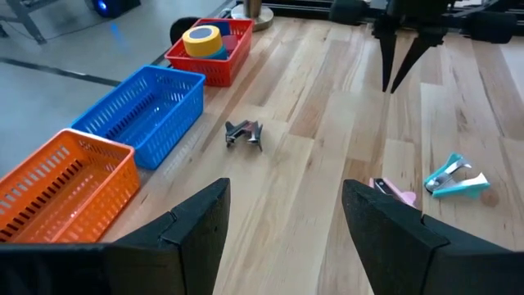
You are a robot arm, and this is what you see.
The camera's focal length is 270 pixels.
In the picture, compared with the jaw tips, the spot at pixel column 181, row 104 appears higher.
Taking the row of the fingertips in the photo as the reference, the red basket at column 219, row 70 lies above it.
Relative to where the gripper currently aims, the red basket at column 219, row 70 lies 3.3in to the left and 1.2in up.
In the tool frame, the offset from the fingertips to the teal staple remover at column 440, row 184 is 7.2in to the right, 3.1in down and 6.3in forward.
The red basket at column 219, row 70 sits 16.7in from the camera.
